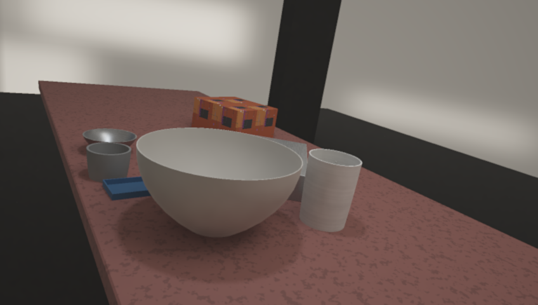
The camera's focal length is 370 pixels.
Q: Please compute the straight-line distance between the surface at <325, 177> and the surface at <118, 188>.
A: 13 inches
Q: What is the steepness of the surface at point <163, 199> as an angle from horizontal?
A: 64°
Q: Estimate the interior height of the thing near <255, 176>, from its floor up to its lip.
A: 4 inches
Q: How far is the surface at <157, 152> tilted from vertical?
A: 17°
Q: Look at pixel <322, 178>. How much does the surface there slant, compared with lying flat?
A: 89°
